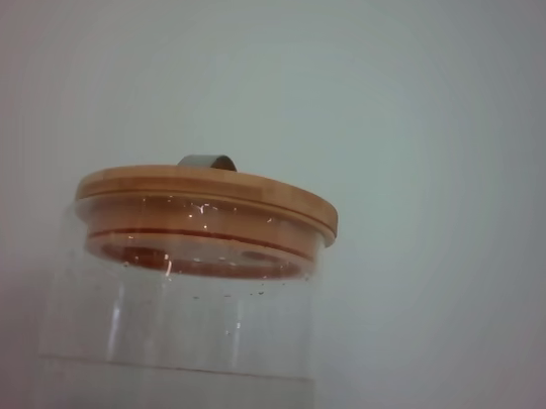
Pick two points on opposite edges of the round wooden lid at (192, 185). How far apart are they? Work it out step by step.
Real span ~ 11.7 cm
Edges: (103, 169), (336, 211)
Apparent span = sqrt((336 - 103)**2 + (211 - 169)**2) = 237 px
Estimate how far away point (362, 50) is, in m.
0.60
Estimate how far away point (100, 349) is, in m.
0.29
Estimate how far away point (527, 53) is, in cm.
64.2
